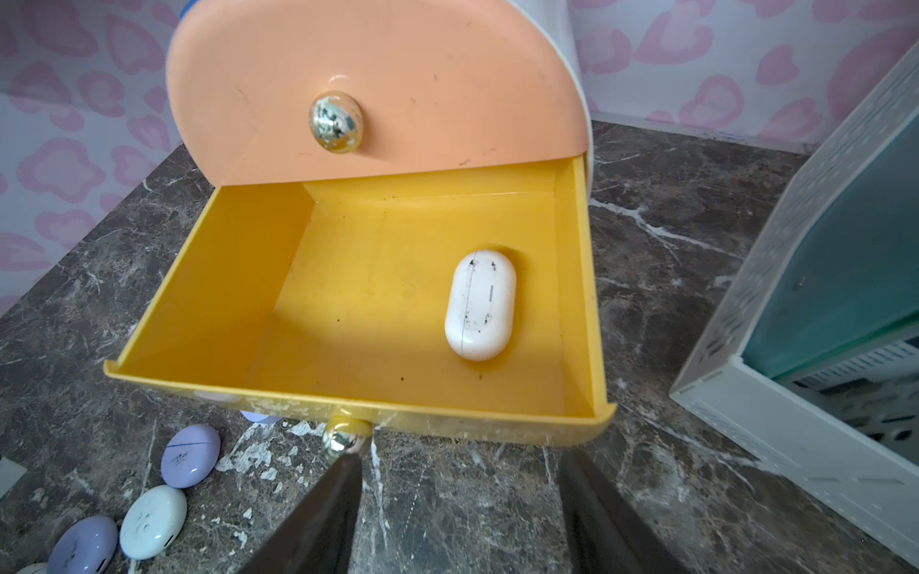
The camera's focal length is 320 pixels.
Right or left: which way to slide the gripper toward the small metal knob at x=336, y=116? left
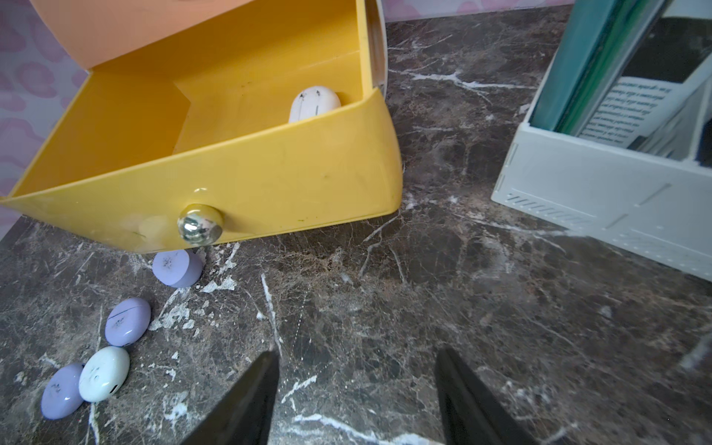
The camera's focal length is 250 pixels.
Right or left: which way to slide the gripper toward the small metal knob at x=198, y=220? left
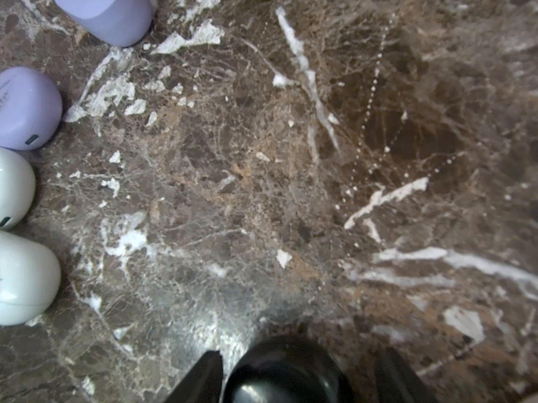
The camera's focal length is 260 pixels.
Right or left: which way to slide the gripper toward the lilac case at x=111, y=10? left
